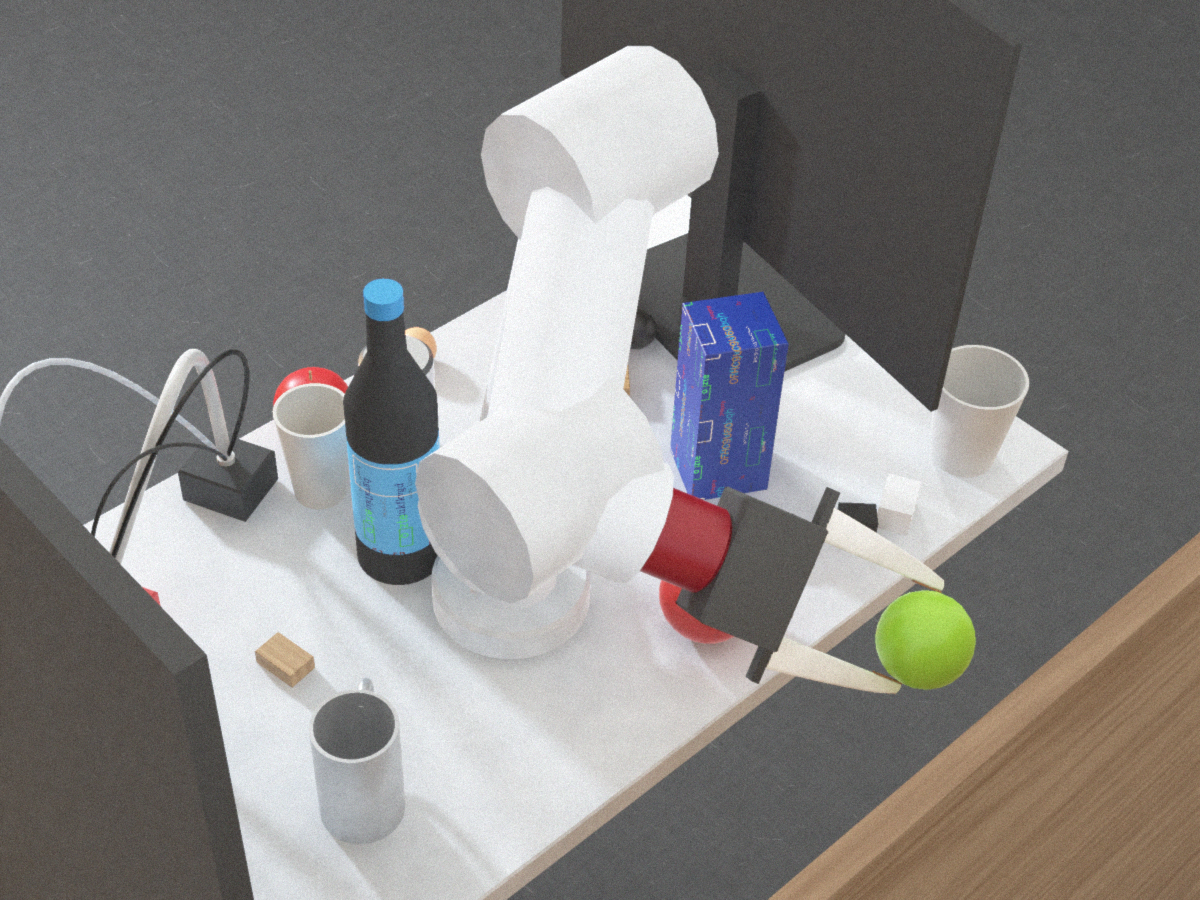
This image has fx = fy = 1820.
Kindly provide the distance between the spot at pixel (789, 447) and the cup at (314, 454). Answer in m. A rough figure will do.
Looks like 0.4 m.
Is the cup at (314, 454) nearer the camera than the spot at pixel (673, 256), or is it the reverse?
I'd say the cup at (314, 454).
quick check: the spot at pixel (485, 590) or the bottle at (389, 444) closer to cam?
The spot at pixel (485, 590), I think.
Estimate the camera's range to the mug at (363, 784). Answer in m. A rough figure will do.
Roughly 1.3 m from the viewpoint.
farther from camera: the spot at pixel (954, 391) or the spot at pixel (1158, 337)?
The more distant is the spot at pixel (1158, 337).
